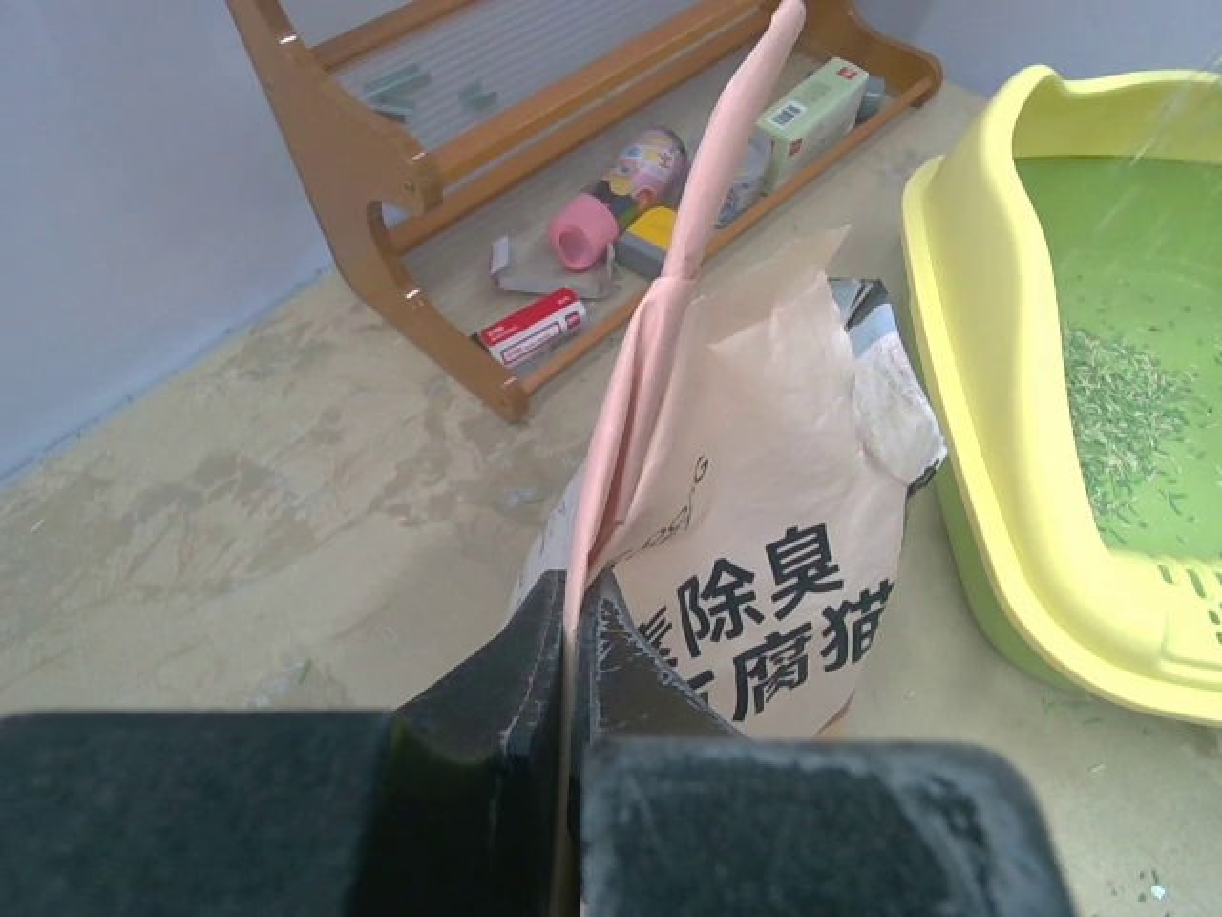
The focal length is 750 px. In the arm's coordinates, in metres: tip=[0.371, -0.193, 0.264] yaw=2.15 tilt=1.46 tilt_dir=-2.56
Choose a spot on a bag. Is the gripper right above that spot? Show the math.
Bag: pixel (739, 486)
Spot straight below the gripper: (579, 589)
Error right in the picture: about 0.037 m
Error up in the picture: about 0.034 m
Picture right, in the arm's axes = (cos(yaw), sin(yaw)) = (cos(2.15), sin(2.15)) = (-0.547, 0.837)
Picture up, in the arm's axes = (-sin(yaw), cos(yaw)) = (-0.837, -0.547)
Move = error right * picture right + error up * picture up = 0.037 * (-0.547, 0.837) + 0.034 * (-0.837, -0.547) = (-0.049, 0.012) m
Goal = tip + move = (0.371, -0.193) + (-0.049, 0.012) = (0.322, -0.181) m
Length of the move = sqrt((-0.049)^2 + 0.012^2) = 0.050 m
Lined up (within 0.02 m)? 0.050 >= 0.02, so no
